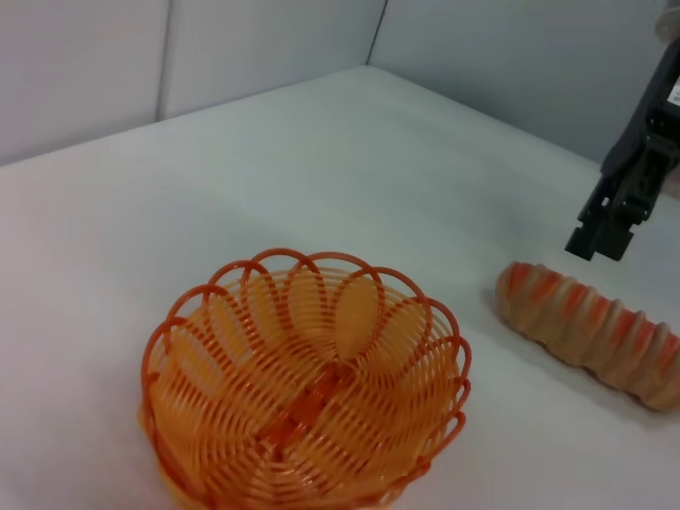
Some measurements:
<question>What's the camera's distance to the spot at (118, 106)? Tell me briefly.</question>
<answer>50 centimeters from the camera.</answer>
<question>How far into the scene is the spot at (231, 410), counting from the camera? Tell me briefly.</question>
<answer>I'd say 30 centimeters.</answer>
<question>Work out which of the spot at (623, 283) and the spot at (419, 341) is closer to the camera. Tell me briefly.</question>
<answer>Going with the spot at (419, 341).</answer>
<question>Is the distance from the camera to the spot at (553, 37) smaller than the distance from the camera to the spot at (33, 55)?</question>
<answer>No.</answer>
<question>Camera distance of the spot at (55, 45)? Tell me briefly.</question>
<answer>I'd say 42 centimeters.</answer>
